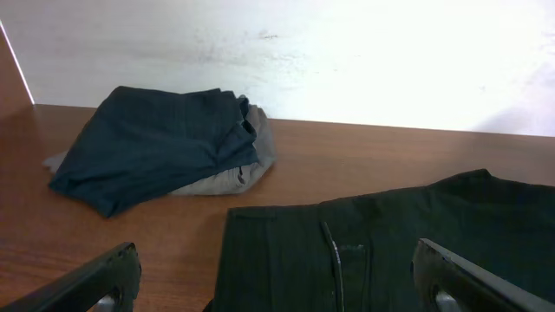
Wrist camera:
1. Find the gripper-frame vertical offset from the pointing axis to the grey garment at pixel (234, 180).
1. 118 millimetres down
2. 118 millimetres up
1.
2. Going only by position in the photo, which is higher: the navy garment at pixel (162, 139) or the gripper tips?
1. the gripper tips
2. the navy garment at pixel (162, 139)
2.
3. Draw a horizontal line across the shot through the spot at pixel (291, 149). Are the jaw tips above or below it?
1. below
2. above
1.
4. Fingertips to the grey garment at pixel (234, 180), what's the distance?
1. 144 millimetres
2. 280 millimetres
2.
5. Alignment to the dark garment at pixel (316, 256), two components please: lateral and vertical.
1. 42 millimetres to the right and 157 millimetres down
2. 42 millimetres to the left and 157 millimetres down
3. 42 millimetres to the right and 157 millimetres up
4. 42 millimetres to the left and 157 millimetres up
1.
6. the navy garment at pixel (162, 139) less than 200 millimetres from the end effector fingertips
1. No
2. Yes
1.
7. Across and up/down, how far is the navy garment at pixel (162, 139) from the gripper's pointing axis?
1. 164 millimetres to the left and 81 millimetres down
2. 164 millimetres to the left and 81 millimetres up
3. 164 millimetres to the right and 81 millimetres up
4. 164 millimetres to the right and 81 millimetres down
1.
